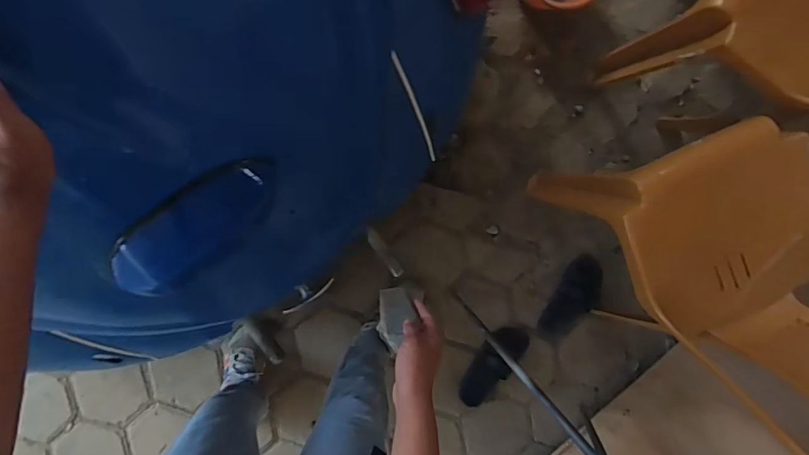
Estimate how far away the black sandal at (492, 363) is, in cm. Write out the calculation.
Opposite edges: (519, 326), (466, 405)
Real span ≈ 26.4 cm
Span in pixels = √((519 - 466)² + (405 - 326)²) = 95 px
Focal length ≈ 480 px
Depth = focal length · real span / span in pixels = 480 · 26.4 / 95 = 133.4 cm
